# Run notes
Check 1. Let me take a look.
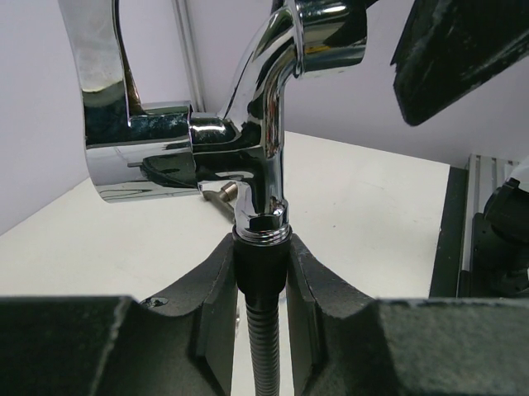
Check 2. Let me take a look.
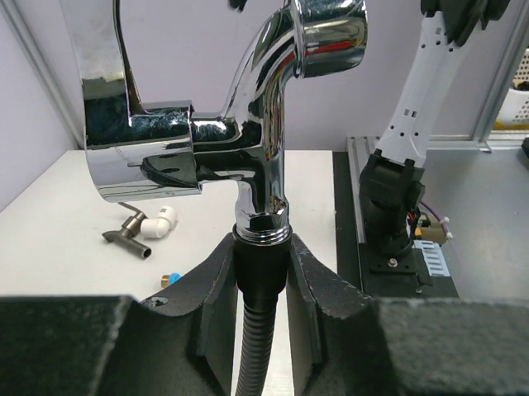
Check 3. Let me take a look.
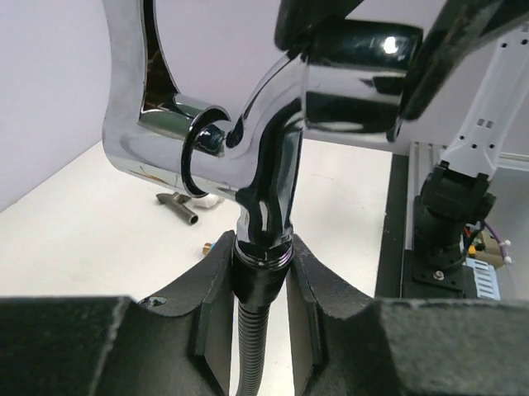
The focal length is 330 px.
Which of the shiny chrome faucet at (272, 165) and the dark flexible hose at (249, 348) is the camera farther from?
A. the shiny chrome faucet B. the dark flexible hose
B
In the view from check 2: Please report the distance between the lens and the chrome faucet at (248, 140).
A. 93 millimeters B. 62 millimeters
A
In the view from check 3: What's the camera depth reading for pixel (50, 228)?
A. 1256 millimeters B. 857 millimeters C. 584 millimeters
C
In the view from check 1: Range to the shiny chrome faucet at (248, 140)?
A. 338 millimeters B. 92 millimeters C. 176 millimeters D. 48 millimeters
B
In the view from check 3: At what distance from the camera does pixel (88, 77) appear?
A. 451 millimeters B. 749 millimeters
B
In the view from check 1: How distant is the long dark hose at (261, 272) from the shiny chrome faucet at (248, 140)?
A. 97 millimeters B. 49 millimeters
B
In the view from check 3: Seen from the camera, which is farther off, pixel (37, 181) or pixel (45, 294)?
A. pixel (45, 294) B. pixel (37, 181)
B
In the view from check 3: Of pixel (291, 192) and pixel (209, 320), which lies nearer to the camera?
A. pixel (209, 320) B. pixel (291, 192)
A
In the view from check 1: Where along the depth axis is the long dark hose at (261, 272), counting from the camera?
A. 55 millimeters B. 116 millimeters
B
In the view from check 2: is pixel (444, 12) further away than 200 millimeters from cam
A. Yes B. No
A
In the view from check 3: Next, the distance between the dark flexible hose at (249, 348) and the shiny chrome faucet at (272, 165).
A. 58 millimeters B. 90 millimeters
B
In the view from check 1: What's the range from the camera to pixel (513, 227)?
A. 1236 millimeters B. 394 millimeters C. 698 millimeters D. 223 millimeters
B
